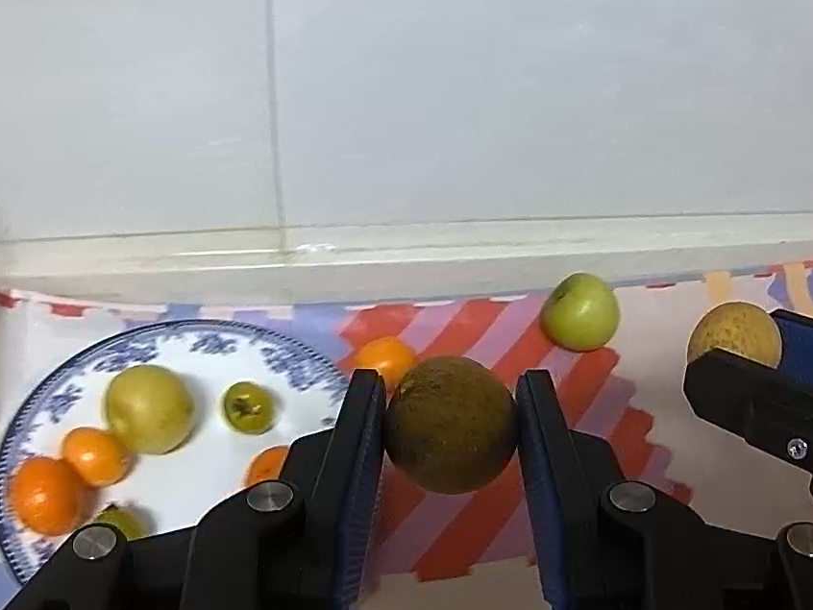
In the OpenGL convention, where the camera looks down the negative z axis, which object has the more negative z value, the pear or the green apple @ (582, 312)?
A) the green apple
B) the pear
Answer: A)
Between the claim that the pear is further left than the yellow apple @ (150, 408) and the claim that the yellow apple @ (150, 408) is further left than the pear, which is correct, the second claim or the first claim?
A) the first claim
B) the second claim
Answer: B)
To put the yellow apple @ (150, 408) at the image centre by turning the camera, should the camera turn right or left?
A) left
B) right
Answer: A)
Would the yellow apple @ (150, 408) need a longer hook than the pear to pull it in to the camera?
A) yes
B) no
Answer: A)
